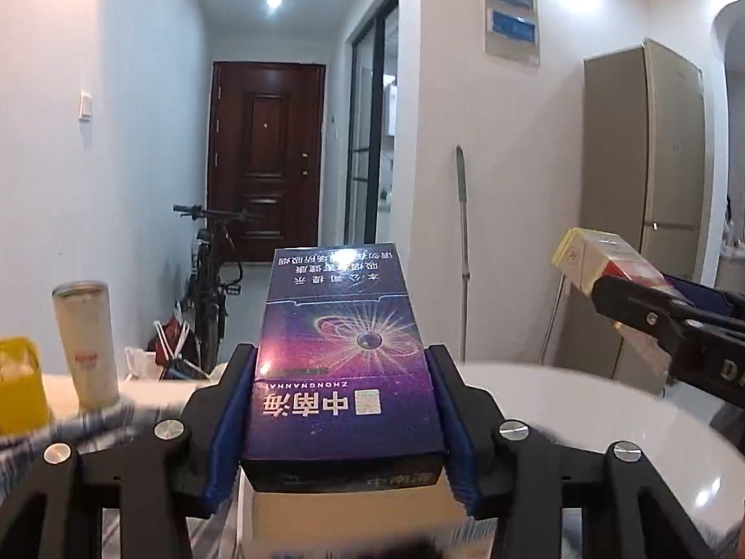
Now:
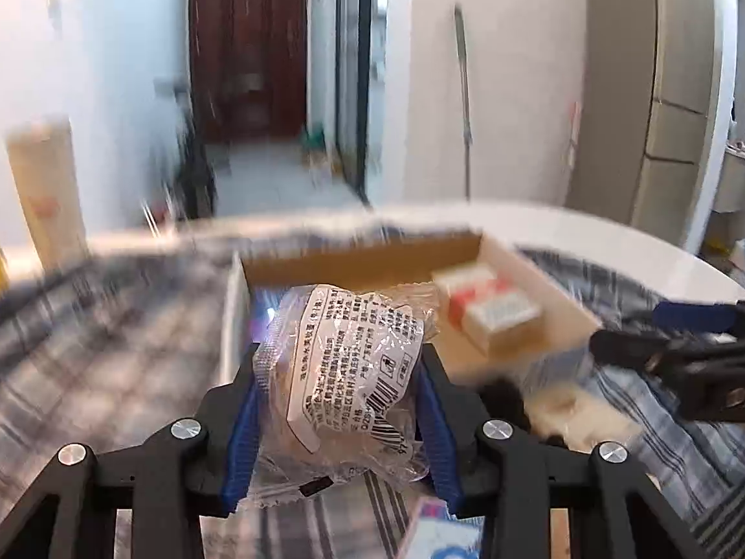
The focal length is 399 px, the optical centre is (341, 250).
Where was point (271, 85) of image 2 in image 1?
[284, 203]
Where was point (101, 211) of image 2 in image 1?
[115, 318]
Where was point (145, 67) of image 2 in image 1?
[165, 176]
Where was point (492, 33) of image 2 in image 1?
[491, 170]
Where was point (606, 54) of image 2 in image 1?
[601, 180]
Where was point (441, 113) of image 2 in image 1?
[441, 250]
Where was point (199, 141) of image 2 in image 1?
[211, 257]
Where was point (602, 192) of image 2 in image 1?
[595, 316]
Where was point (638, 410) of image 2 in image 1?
hidden
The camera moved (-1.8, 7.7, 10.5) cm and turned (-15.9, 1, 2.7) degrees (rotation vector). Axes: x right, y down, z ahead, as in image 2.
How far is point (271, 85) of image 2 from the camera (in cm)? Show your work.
Match in image 1: (284, 203)
Lens distortion: too large to triangulate
Depth by eye ≈ 383.0 cm
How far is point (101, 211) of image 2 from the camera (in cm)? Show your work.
Match in image 1: (115, 318)
Lens distortion: too large to triangulate
Depth by eye ≈ 141.8 cm
